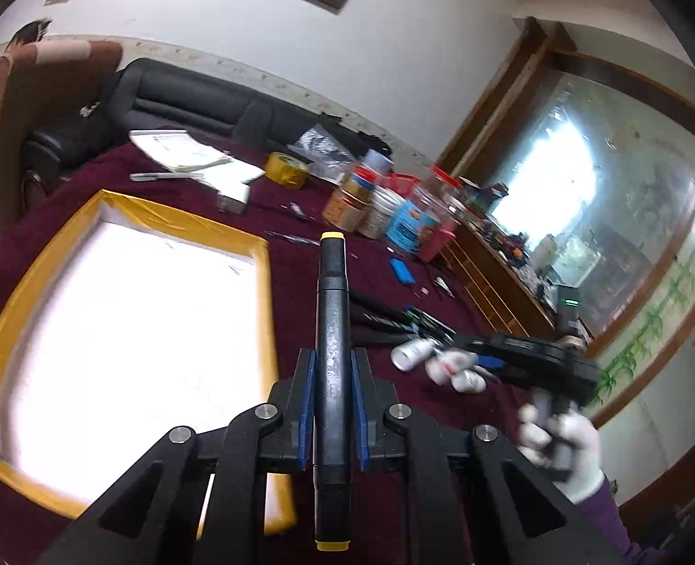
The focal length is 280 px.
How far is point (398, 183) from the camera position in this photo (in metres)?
1.378

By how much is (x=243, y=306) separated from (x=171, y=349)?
0.100m

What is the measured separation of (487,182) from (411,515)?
5.984 ft

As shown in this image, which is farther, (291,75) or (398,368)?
(291,75)

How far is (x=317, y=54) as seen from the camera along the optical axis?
1.282 metres

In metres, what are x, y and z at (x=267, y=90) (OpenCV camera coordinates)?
(-0.460, -1.144, 1.362)

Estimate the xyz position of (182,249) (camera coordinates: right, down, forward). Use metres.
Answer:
(-0.197, -0.040, 0.299)

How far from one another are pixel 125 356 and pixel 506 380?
1.365 ft

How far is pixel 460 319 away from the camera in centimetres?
60.4

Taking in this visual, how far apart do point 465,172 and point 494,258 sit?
636mm

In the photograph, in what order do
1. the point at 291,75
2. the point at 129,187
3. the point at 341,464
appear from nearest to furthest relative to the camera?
the point at 341,464 → the point at 129,187 → the point at 291,75

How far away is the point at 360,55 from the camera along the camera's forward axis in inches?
52.55

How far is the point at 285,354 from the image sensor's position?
28.1cm

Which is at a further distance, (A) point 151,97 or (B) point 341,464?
(A) point 151,97

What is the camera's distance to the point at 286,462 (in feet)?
0.206

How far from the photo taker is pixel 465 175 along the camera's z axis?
4.983 ft

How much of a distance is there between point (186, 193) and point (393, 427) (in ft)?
1.495

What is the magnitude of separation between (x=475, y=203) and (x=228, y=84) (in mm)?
1479

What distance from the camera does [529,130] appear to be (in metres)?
1.331

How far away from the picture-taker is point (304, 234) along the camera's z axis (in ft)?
1.626

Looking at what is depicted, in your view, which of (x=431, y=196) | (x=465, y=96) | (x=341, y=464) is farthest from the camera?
(x=465, y=96)

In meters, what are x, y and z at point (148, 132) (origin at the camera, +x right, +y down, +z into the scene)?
(-0.417, -0.323, 0.431)

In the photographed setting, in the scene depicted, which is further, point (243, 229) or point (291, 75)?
point (291, 75)
